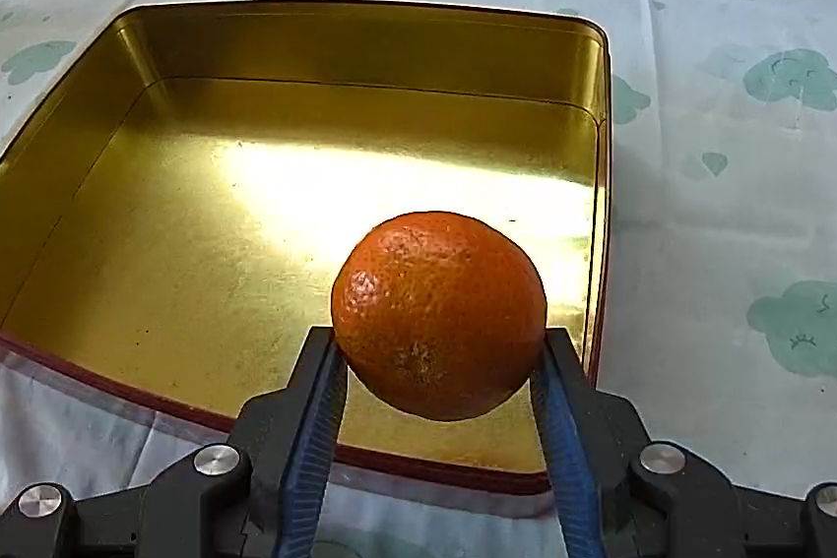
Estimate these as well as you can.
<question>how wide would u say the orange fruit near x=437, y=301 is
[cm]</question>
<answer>4 centimeters.</answer>
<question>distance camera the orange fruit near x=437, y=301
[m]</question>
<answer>0.10 meters.</answer>
